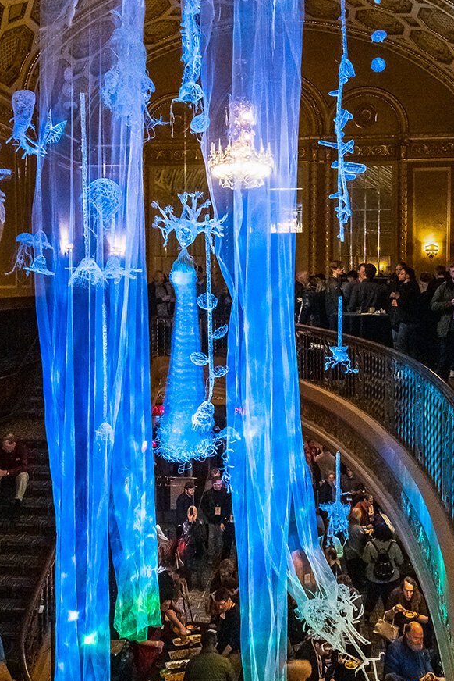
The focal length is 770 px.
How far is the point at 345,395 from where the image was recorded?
31.3ft

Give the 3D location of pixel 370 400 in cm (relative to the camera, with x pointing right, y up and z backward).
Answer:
(161, -67, -852)

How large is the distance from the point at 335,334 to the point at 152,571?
12.0 feet

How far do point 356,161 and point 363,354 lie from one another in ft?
34.5

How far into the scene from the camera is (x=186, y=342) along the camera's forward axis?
1123 centimetres

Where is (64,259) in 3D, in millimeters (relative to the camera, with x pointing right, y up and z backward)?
(-1909, 946, -9360)

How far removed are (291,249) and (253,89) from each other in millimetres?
1595

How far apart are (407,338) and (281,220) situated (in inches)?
113

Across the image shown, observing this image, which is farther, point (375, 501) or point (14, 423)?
point (14, 423)

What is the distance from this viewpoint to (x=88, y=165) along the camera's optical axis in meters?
8.93

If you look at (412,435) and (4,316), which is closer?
(412,435)

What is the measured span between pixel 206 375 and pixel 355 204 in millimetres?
6664

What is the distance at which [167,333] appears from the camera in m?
14.9

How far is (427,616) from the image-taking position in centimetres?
740

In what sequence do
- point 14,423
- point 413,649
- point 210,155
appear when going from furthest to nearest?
1. point 14,423
2. point 210,155
3. point 413,649

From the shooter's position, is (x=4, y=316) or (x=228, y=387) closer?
(x=228, y=387)

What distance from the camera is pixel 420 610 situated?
7.97m

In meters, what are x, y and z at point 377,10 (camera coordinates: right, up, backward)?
(3.10, 6.73, -15.87)

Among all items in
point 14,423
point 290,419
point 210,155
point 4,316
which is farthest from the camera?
point 4,316

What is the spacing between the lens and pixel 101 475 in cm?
899

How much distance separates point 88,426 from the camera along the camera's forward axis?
9162 mm

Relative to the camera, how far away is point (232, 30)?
8.25m

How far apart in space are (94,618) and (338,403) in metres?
3.76
